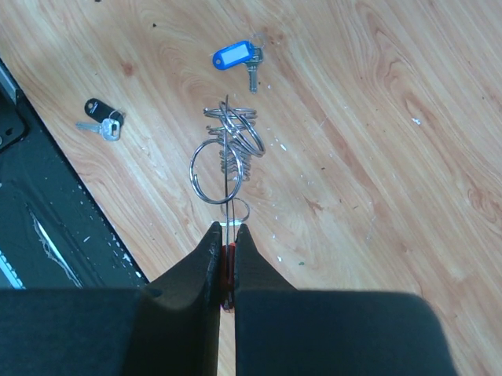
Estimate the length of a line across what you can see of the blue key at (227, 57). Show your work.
Real size ≈ 4.8 cm
Opposite edges: (213, 63), (253, 47)
Apparent size = √((253 − 213)² + (63 − 47)²) = 43 px
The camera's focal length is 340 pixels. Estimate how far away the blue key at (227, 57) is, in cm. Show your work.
Depth = focal length × real size / apparent size = 340 × 4.8 / 43 = 38.0 cm
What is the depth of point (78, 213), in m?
0.383
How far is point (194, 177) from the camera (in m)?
0.381
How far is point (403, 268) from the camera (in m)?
0.379
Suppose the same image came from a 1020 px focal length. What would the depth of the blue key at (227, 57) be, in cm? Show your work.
Depth = focal length × real size / apparent size = 1020 × 4.8 / 43 = 113.9 cm
